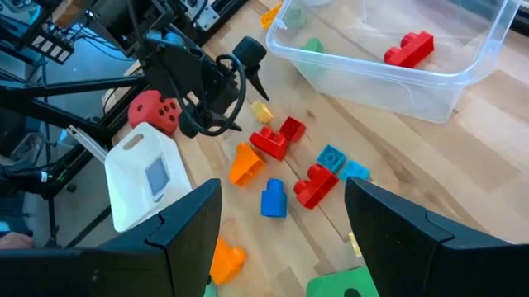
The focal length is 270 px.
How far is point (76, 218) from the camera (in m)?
2.191
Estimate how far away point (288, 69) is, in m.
0.527
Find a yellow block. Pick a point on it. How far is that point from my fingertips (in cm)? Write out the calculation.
Where the fingertips would meet: at (289, 193), depth ≈ 10.9 cm
Yellow block: at (263, 115), depth ≈ 49.1 cm
Ahead = object depth - fingertip depth = 49.1 - 10.9 = 38.2 cm
Right of the fingertips ≈ -1.0 cm
Down from the fingertips ≈ -7.8 cm
Total distance = √(ahead² + right² + down²) = √(38.2² + (-1.0)² + (-7.8)²) = 39.0 cm
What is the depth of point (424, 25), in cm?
42.4
